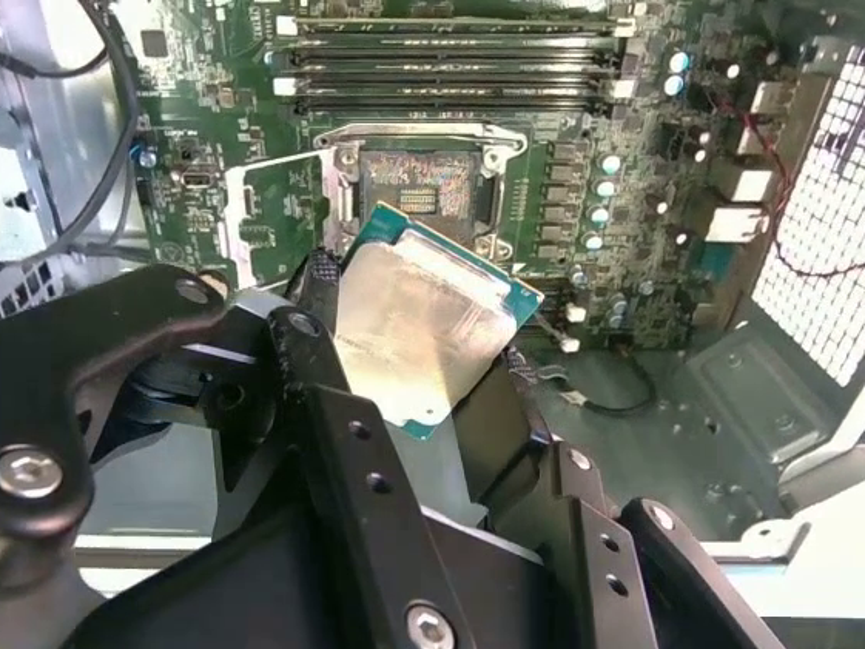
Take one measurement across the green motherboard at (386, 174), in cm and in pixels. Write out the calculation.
Physical span ~ 28.3 cm
Edges: (137, 174), (706, 174)
Apparent span = 706 - 137 = 569 px
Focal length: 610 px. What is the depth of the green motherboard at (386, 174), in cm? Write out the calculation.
Distance from the camera = focal length * physical span / apparent span = 610 * 28.3 / 569 = 30.3 cm
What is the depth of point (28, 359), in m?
0.073
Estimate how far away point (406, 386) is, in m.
0.152
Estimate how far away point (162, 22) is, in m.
0.267
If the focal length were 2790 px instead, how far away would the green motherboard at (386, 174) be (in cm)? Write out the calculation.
Distance from the camera = focal length * physical span / apparent span = 2790 * 28.3 / 569 = 138.8 cm
